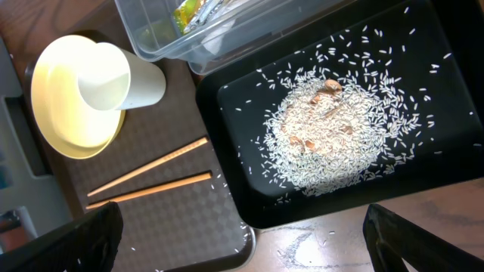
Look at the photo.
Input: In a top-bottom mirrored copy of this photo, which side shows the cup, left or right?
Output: left
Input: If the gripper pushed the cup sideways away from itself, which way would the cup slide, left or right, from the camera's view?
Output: left
